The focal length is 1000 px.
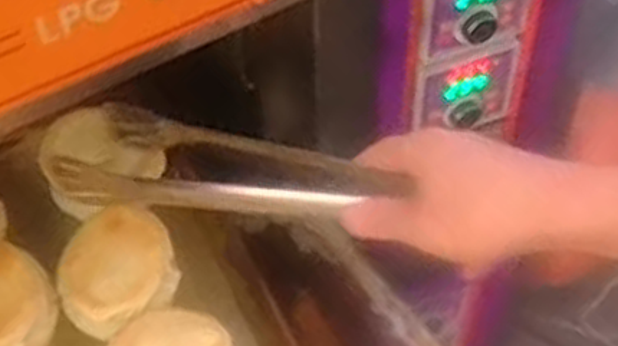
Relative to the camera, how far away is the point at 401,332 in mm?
817

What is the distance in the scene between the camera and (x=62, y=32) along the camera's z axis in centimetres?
55.5

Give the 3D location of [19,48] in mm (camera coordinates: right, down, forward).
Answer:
(-161, -69, 547)

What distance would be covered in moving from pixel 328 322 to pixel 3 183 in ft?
1.035

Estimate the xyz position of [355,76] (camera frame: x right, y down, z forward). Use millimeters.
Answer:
(38, -78, 816)

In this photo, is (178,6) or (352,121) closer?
(178,6)

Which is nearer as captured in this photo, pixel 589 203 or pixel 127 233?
pixel 589 203

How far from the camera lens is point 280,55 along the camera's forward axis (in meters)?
0.881

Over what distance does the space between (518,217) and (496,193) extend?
18 mm

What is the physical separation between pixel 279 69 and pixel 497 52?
0.621 feet

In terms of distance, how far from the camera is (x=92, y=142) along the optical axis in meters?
0.858

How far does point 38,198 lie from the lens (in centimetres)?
88.1

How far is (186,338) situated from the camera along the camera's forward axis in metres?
0.755

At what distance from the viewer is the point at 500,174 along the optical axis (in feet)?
1.819

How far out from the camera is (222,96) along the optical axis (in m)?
0.825

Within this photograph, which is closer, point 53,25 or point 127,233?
point 53,25

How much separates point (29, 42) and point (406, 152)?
0.225 meters

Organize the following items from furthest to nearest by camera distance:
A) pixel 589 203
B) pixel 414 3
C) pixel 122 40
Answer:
pixel 414 3 > pixel 122 40 > pixel 589 203

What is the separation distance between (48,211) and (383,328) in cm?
31.1

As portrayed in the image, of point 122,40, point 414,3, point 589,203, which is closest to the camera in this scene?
point 589,203

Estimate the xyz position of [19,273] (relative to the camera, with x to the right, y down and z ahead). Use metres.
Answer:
(-0.233, 0.081, 0.794)

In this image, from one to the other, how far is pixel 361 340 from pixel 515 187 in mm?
297

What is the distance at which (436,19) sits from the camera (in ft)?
2.665
